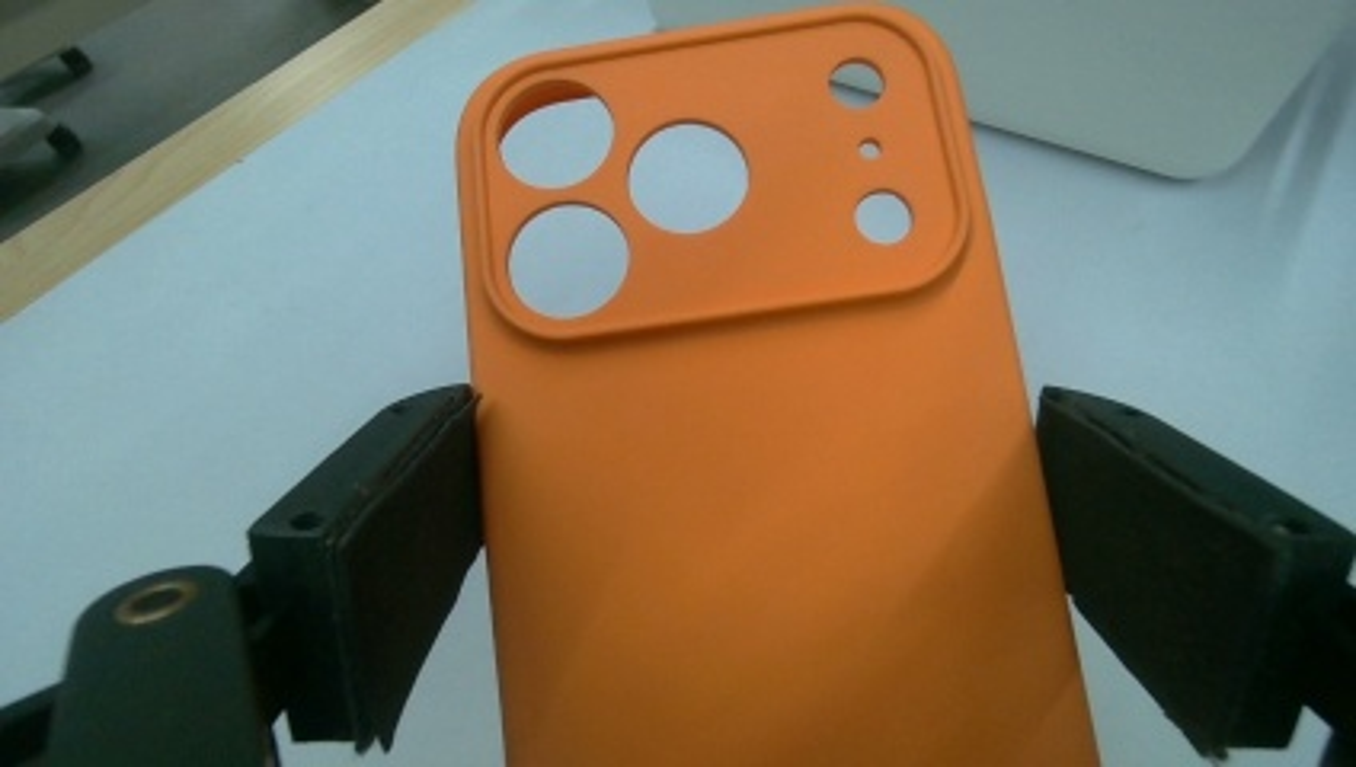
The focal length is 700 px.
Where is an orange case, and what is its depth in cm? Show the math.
Pixel: (778, 589)
Edge pixels: (481, 433), (1019, 380)
Span in pixels = √((1019 − 481)² + (433 − 380)²) = 541 px
Physical span ≈ 6.7 cm
Depth = focal length × physical span / span in pixels = 700 × 6.7 / 541 = 8.7 cm
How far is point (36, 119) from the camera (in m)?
1.392
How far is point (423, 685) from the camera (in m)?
0.189
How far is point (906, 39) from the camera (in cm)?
8.8
